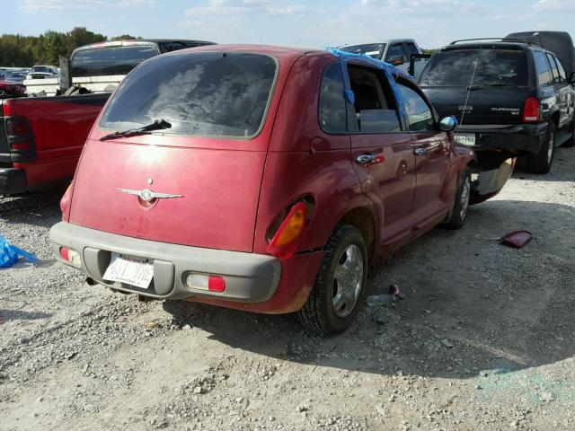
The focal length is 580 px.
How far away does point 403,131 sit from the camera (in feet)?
14.6

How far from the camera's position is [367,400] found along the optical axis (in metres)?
3.05

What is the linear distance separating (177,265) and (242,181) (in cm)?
56

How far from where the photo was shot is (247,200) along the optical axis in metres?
3.07

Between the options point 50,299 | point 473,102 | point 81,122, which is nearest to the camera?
point 50,299

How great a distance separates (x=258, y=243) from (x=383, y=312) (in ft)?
4.60

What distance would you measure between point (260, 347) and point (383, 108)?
2038 millimetres

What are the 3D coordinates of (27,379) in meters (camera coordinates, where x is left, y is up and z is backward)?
(1.44, -0.91, -3.20)

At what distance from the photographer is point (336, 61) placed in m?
3.79

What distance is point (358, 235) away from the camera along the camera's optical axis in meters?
3.68

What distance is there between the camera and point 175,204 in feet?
10.4

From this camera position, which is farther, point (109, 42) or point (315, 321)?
point (109, 42)

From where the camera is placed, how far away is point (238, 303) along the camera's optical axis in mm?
3131

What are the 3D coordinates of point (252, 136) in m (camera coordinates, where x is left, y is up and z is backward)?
(0.20, 0.44, -3.19)

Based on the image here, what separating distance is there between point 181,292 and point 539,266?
3.44m

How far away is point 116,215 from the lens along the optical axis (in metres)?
3.34

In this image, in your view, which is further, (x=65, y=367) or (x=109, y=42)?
(x=109, y=42)

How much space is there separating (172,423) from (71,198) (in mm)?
1589

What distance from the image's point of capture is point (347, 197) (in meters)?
3.49

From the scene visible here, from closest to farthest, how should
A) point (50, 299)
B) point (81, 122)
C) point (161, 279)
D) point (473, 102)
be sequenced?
point (161, 279) < point (50, 299) < point (81, 122) < point (473, 102)

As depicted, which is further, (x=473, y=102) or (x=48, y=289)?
(x=473, y=102)

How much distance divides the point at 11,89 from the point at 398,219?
1141cm

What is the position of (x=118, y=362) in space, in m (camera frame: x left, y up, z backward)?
(1.00, -0.86, -3.39)
